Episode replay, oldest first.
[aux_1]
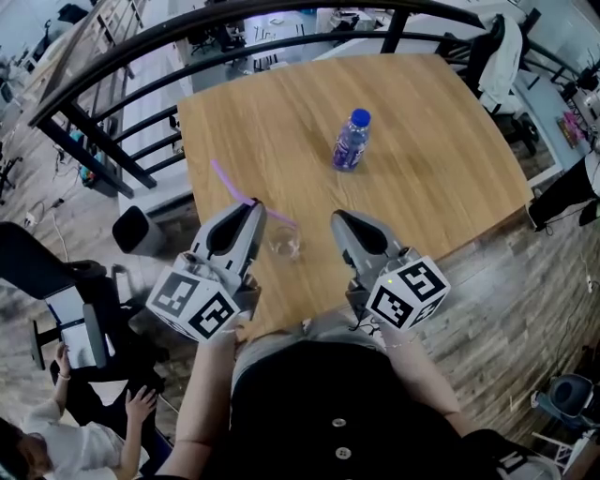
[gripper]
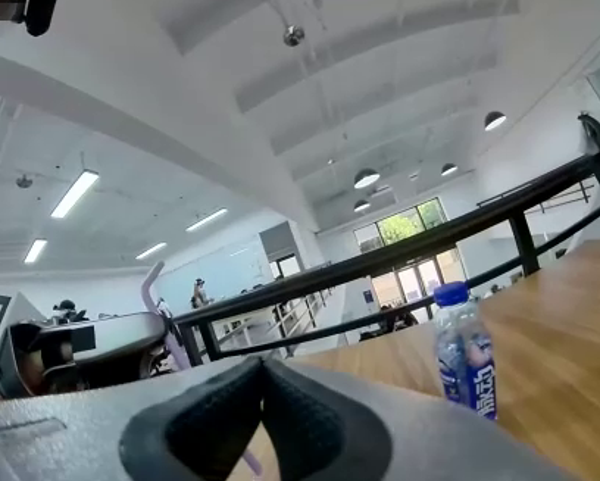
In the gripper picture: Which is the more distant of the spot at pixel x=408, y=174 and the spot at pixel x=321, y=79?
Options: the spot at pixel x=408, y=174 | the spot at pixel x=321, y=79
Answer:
the spot at pixel x=408, y=174
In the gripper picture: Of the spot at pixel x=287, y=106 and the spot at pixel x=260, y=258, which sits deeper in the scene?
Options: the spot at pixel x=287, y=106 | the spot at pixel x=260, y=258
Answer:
the spot at pixel x=260, y=258
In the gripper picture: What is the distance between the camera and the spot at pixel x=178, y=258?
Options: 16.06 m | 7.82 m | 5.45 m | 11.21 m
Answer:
5.45 m
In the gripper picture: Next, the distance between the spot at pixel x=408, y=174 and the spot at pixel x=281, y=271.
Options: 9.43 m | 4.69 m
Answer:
4.69 m
